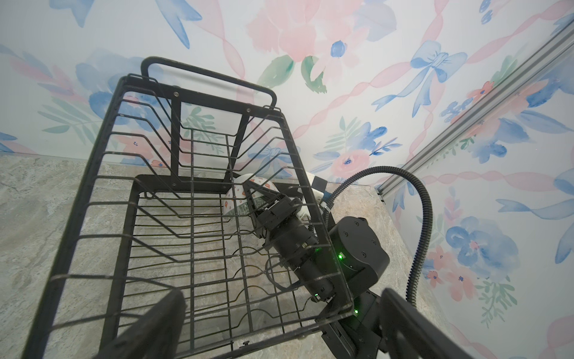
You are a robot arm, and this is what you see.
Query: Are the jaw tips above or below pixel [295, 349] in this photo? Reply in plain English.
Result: In the photo, the jaw tips are above pixel [295, 349].
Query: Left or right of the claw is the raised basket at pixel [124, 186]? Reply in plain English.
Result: In the photo, the raised basket at pixel [124, 186] is found to the left of the gripper.
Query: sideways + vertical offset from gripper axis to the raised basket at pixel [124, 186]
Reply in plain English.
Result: The alignment correction needed for the raised basket at pixel [124, 186] in the end effector's frame is 0.312 meters left and 0.095 meters down.
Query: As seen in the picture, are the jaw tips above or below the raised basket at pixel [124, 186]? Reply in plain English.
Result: In the picture, the jaw tips are below the raised basket at pixel [124, 186].
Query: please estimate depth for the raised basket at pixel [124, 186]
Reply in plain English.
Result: The raised basket at pixel [124, 186] sits 0.402 meters from the camera.
